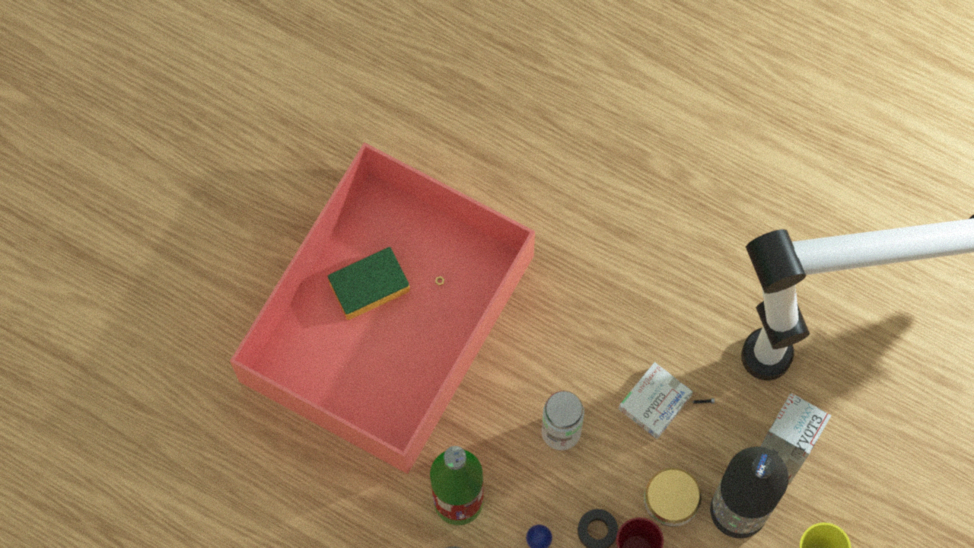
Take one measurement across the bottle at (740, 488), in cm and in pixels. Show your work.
Actual span ≈ 8.4 cm
Edge pixels: (721, 479), (775, 506)
Apparent span = sqrt((775 - 721)^2 + (506 - 479)^2) = 60 px
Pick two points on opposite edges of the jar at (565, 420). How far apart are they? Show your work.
Actual span ≈ 5.9 cm
Edge pixels: (542, 417), (582, 423)
Apparent span = sqrt((582 - 542)^2 + (423 - 417)^2) = 40 px
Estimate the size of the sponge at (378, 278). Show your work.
Actual span ≈ 11.1 cm
Edge pixels: (336, 298), (401, 268)
Apparent span = sqrt((401 - 336)^2 + (298 - 268)^2) = 72 px
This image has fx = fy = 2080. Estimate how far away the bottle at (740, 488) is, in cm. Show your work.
Distance = focal length * actual span / apparent span = 2080 * 8.4 / 60 = 291.2 cm
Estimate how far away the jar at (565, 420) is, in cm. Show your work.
Distance = focal length * actual span / apparent span = 2080 * 5.9 / 40 = 306.8 cm
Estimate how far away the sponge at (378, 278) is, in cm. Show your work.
Distance = focal length * actual span / apparent span = 2080 * 11.1 / 72 = 320.7 cm
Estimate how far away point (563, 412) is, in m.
3.05
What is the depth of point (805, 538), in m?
3.07
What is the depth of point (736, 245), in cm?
328.4
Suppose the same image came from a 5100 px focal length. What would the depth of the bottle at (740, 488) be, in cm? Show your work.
Distance = focal length * actual span / apparent span = 5100 * 8.4 / 60 = 714.0 cm
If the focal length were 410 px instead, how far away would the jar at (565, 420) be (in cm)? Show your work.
Distance = focal length * actual span / apparent span = 410 * 5.9 / 40 = 60.5 cm
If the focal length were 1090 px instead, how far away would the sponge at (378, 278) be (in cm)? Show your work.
Distance = focal length * actual span / apparent span = 1090 * 11.1 / 72 = 168.0 cm
